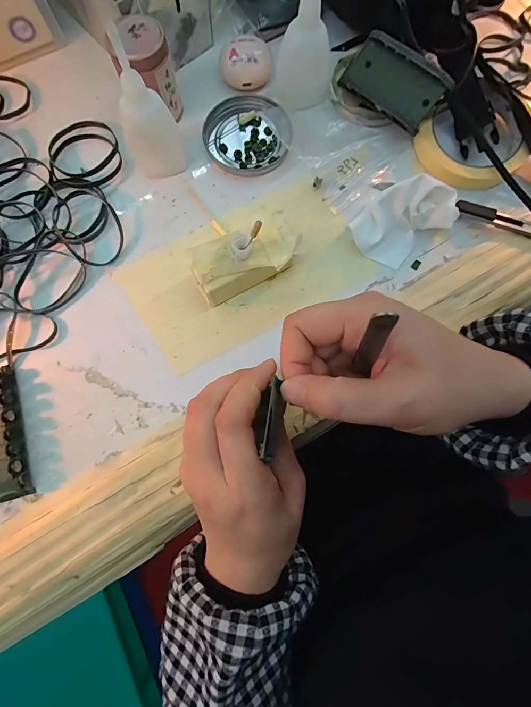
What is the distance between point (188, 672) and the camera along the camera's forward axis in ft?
0.687

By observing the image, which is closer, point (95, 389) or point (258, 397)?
point (258, 397)

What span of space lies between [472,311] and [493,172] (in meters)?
0.120

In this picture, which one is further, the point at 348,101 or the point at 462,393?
the point at 348,101

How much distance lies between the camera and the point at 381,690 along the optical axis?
0.248m

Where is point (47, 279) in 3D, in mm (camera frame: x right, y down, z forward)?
(-185, -62, 288)

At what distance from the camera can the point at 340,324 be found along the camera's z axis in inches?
6.65

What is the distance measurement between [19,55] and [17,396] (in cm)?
32.3

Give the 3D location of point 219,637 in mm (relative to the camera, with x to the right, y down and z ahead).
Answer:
(-25, 156, 187)

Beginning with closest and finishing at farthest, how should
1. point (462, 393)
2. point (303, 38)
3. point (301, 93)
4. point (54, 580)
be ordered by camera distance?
point (462, 393) < point (54, 580) < point (303, 38) < point (301, 93)

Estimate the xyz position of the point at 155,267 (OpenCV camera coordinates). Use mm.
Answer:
(-94, -74, 290)

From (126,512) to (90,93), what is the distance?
1.227ft

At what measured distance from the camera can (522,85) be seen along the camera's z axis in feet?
1.072

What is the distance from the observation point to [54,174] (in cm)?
29.7

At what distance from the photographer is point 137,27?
0.261 meters

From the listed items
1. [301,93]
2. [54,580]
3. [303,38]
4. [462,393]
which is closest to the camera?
[462,393]

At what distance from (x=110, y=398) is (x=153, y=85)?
25.4cm

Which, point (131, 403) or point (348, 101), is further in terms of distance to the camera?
point (348, 101)

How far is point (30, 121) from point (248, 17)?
234 millimetres

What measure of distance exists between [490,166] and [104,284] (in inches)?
13.46

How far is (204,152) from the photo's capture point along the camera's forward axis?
12.07 inches

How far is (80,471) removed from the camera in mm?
258

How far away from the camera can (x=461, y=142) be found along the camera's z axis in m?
0.310
